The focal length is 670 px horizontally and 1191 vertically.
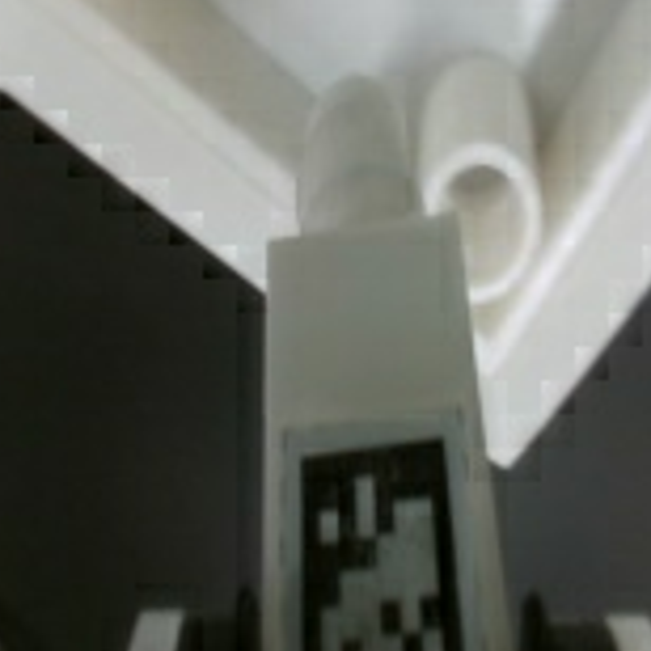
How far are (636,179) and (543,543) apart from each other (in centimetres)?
13.6

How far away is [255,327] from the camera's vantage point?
25.1 centimetres

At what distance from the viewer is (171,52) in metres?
0.183

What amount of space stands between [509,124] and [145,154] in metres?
0.102

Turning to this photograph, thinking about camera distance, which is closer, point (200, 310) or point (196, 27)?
point (196, 27)

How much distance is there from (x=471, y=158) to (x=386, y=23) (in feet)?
0.117

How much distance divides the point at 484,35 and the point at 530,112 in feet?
0.068

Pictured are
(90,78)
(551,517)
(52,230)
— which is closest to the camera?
(90,78)

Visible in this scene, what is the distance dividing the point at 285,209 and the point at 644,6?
0.102m

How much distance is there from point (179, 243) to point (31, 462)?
4.38 inches

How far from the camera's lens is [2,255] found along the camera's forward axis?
249 millimetres

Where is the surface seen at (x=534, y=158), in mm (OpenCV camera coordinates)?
(59, -26, 186)

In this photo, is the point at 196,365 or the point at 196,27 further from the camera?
the point at 196,365

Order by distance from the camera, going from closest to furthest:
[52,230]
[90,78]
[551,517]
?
[90,78]
[52,230]
[551,517]

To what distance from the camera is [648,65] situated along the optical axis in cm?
16.5

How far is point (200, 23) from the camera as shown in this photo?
193 millimetres

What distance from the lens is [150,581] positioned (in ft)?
1.081

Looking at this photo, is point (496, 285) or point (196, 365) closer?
point (496, 285)

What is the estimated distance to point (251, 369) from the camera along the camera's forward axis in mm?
261

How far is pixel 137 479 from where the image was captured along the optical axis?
0.297 m

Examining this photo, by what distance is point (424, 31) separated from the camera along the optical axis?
0.632 ft

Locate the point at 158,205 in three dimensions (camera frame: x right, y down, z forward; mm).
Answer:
(-49, -20, 197)

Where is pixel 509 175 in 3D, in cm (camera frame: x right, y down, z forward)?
(5.4, -2.5, 19.3)
